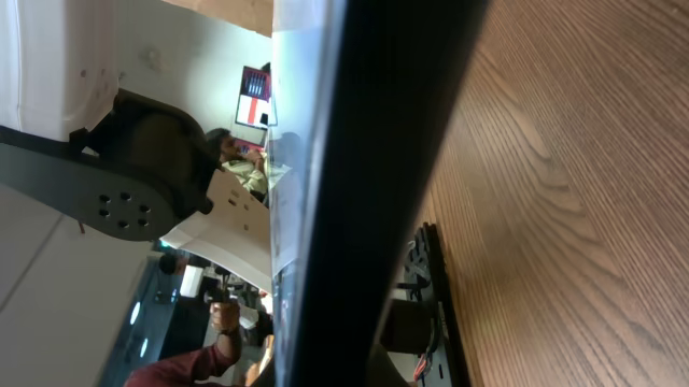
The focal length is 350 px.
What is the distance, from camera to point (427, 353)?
6.5cm

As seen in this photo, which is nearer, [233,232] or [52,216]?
[233,232]

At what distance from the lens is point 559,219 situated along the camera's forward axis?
32.0cm

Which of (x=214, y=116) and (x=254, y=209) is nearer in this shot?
(x=254, y=209)

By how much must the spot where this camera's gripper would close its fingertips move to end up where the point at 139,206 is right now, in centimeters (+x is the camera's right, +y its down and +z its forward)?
(-13.6, -2.5, 14.0)

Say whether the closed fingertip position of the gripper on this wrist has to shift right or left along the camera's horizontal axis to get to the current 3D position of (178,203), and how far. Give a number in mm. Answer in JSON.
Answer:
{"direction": "left", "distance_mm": 116}

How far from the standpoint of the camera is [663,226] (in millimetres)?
240

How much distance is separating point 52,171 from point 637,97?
1.388ft

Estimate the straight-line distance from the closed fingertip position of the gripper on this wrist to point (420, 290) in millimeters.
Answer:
392

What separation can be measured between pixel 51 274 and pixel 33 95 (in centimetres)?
443.3

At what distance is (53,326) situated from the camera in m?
3.39

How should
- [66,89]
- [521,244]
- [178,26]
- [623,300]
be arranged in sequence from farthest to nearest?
[178,26]
[521,244]
[623,300]
[66,89]

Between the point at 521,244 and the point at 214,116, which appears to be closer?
the point at 521,244

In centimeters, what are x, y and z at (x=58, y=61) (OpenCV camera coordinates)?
(-15.1, -7.0, 18.5)

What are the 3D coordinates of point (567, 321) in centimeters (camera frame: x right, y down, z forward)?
(18.9, 10.9, 28.9)

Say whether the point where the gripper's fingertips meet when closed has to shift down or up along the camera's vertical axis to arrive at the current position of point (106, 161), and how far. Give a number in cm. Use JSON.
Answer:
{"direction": "up", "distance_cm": 5.4}

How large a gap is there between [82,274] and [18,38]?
177.40 inches

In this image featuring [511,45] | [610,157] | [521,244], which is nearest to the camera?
[610,157]

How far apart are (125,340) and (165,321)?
424mm

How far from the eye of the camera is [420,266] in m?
0.48

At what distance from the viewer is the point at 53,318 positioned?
3.41 meters

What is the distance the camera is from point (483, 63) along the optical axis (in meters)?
0.49

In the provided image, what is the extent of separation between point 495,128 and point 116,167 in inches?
16.00

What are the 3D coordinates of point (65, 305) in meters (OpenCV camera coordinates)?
(-2.804, 1.161, 3.509)

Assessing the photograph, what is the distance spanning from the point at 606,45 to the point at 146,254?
4.82m

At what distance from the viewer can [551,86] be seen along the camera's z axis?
365 millimetres

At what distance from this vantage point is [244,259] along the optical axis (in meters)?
0.31
